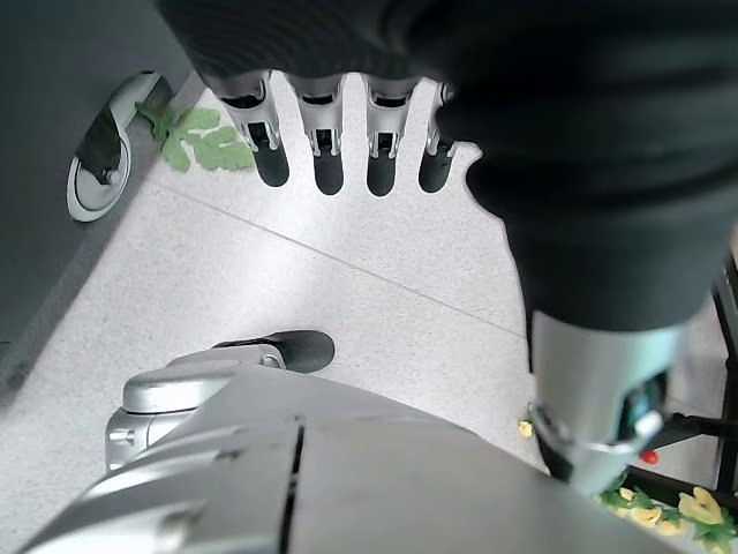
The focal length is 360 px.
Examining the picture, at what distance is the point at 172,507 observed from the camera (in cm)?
7.3

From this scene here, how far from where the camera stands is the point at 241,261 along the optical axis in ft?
2.01

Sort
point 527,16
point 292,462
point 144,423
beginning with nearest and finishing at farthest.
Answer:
point 527,16 < point 292,462 < point 144,423

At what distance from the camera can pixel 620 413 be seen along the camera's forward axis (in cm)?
7.0

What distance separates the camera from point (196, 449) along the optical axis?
99 mm

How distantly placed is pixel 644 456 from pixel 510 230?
0.81 m

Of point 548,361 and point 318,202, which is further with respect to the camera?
point 318,202

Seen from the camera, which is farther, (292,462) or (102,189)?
(102,189)

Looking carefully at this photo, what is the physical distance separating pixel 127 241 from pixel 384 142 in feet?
1.92

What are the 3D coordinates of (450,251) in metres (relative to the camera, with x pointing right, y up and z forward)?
(0.144, 0.092, 0.710)

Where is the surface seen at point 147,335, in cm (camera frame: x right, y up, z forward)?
(-34.7, -5.6, 54.8)

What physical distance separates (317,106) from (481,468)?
0.14 meters

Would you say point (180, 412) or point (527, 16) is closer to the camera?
point (527, 16)

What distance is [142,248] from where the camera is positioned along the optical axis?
1.926ft

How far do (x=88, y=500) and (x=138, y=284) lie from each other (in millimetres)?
584

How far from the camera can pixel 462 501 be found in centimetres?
7.3

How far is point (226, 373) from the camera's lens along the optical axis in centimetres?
25.0

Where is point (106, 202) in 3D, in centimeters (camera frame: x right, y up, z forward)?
(-40.9, 14.4, 54.9)

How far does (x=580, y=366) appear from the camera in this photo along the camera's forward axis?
2.69 inches

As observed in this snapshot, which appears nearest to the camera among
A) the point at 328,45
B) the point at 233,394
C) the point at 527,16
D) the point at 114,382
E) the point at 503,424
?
the point at 527,16

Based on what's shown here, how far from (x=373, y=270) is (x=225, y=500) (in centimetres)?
59.4

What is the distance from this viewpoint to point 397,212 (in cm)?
71.2

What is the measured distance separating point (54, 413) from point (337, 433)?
589 millimetres
